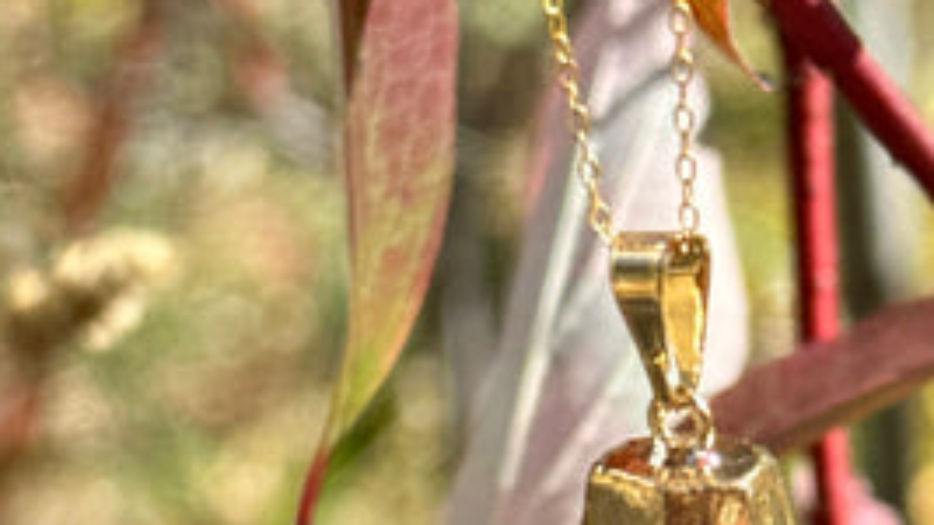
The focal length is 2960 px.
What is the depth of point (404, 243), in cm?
15.9
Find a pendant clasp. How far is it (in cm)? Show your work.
Location: (666, 327)
Endpoints: (655, 232), (683, 453)
Apparent span = √((683 − 655)² + (453 − 232)²) = 223 px
Physical span ≈ 1.1 cm
Distance = focal length × physical span / apparent span = 2960 × 1.1 / 223 = 14.6 cm
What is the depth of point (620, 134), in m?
0.209
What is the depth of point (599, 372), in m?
0.209
